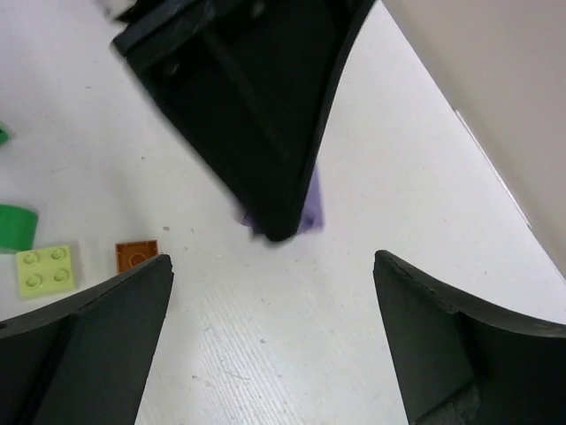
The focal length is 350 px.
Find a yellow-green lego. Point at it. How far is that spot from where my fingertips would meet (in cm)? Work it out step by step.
Where the fingertips would meet: pixel (272, 260), depth ≈ 14.9 cm
Yellow-green lego: pixel (44, 269), depth ≈ 24.1 cm
Ahead = object depth - fingertip depth = 24.1 - 14.9 = 9.2 cm
Right of the fingertips ≈ -16.2 cm
Down from the fingertips ≈ 1.9 cm
Distance = √(ahead² + right² + down²) = √(9.2² + (-16.2)² + 1.9²) = 18.7 cm
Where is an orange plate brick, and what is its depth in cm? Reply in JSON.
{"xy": [133, 252], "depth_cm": 27.8}
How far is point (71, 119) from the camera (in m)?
0.304
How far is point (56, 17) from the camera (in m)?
0.332
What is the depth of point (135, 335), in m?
0.112
